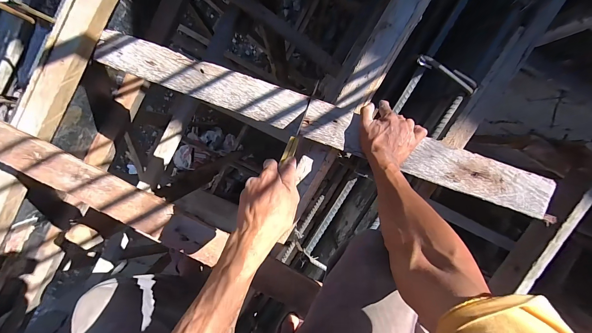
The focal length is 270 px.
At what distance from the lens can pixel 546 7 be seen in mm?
533

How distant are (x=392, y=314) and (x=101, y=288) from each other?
49.4 cm

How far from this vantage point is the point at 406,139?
46.7 cm

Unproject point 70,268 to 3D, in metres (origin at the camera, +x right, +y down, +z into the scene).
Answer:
(-1.191, 0.541, 1.406)

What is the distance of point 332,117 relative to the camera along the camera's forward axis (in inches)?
20.06

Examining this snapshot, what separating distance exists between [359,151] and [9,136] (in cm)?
62.3

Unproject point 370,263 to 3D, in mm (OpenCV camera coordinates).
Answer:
(96, 125, 344)

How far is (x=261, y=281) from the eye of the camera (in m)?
0.529

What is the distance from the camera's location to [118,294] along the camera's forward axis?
0.481 meters

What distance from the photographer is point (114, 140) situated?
780 millimetres

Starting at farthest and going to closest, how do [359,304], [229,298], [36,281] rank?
[36,281]
[359,304]
[229,298]

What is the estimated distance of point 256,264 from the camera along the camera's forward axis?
0.302 metres

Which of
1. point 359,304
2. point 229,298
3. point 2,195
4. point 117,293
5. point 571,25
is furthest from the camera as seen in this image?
point 571,25

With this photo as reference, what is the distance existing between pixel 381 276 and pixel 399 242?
59 millimetres

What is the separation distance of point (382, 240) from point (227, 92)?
0.387 m

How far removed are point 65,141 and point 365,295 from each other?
763 millimetres

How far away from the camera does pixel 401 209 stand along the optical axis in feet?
1.091

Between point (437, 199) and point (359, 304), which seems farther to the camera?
point (437, 199)

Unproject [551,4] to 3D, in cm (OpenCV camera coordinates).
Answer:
(51.2, -32.4, 53.4)

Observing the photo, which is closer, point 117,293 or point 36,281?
point 117,293

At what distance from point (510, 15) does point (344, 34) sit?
0.458 m

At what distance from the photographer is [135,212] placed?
502 mm
